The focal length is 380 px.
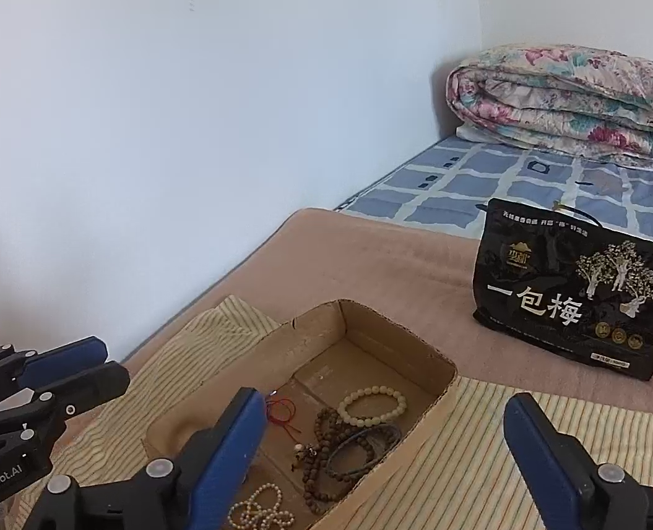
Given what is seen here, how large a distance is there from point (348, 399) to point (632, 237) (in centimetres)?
32.1

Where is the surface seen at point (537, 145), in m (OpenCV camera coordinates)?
(0.595, -0.360, 0.940)

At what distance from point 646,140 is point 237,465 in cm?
116.2

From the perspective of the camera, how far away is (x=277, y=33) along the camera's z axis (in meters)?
0.58

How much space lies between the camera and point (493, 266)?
0.39 metres

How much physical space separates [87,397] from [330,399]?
25.8 centimetres

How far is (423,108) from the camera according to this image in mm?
1031

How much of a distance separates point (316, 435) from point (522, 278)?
0.27 meters

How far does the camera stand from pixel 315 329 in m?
0.41

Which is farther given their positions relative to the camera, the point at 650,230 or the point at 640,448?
the point at 650,230

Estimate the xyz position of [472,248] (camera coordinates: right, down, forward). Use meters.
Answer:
(0.220, -0.026, 0.548)

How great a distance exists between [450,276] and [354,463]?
0.30 metres

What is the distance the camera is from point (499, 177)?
80.6 centimetres

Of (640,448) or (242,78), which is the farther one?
(242,78)

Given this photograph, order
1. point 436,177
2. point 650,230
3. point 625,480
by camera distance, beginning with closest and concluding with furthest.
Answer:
point 625,480, point 650,230, point 436,177

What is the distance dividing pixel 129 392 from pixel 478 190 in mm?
745

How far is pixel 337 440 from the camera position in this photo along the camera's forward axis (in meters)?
0.32

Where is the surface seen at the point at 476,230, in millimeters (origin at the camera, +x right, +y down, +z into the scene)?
(252, -60, 610)

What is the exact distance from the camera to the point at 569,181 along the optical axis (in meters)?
0.74

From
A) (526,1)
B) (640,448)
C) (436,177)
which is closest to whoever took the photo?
(640,448)

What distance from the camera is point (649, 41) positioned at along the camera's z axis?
2.689ft

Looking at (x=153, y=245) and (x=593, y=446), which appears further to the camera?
(x=153, y=245)

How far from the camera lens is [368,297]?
0.51 metres
